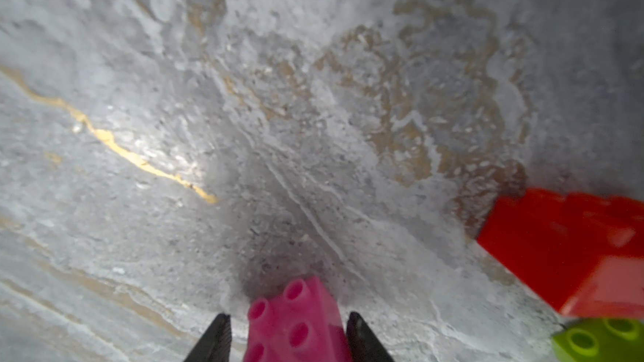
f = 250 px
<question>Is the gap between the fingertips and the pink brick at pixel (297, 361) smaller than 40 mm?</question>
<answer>yes</answer>
